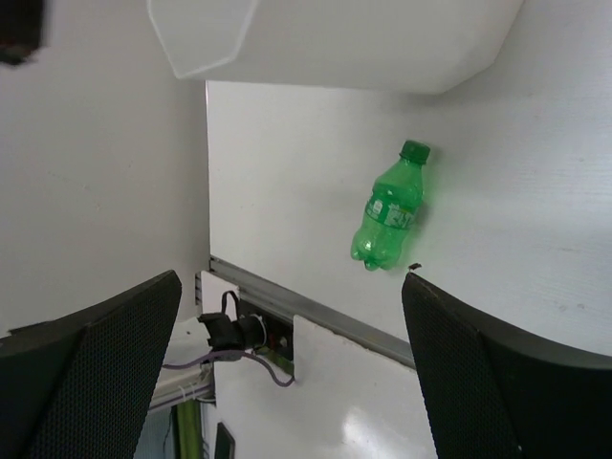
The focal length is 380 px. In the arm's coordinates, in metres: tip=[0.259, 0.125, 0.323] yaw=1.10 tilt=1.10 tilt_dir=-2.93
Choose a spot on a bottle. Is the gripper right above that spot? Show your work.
Bottle: at (394, 203)
Spot straight below the gripper: (562, 229)
Error right in the image ≈ -0.150 m
Error up in the image ≈ 0.019 m
Image right, in the arm's axes = (cos(yaw), sin(yaw)) = (cos(1.10), sin(1.10)) = (0.454, 0.891)
Image up, in the arm's axes = (-sin(yaw), cos(yaw)) = (-0.891, 0.454)
Move = error right × image right + error up × image up = -0.150 × (0.454, 0.891) + 0.019 × (-0.891, 0.454) = (-0.085, -0.125) m
Target = tip + move = (0.259, 0.125) + (-0.085, -0.125) = (0.174, 0.000) m
Distance to move = √((-0.085)² + (-0.125)²) = 0.151 m
Lined up (within 0.02 m)? 0.151 ≥ 0.02, so no
